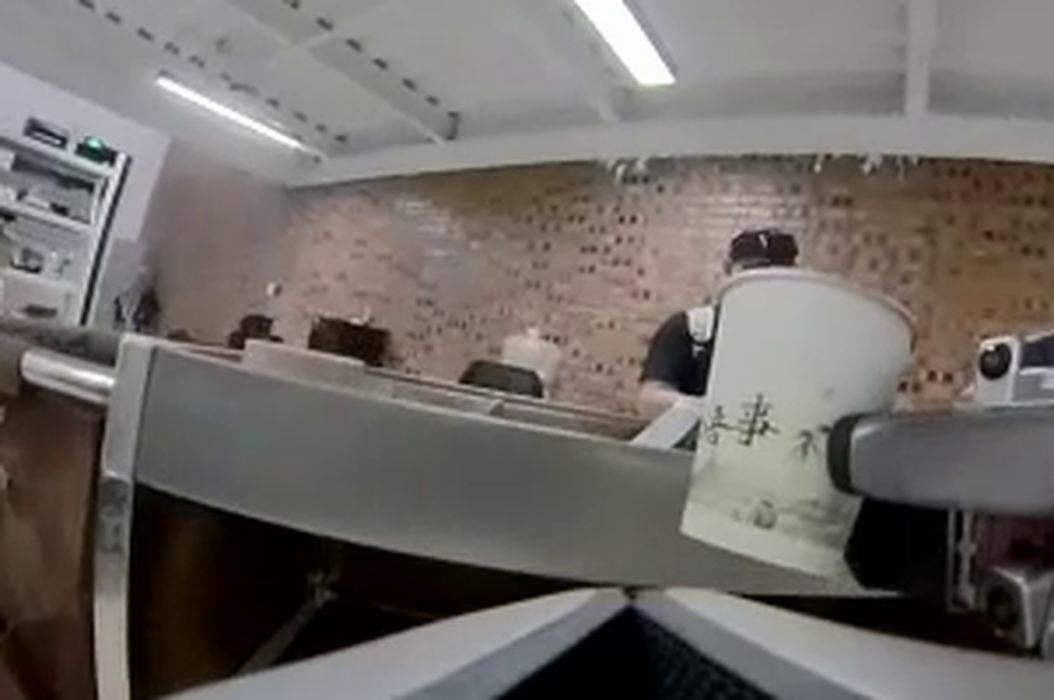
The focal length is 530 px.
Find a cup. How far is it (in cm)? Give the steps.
Position in the image: (810, 351)
Opposite edges: (748, 556), (830, 277)
Span in pixels = sqrt((830 - 748)**2 + (556 - 277)**2) = 291 px
True span ~ 9.0 cm
Depth = focal length * true span / span in pixels = 530 * 9.0 / 291 = 16.4 cm
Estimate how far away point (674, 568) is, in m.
0.270
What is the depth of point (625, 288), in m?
2.632
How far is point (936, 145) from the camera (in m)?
2.064
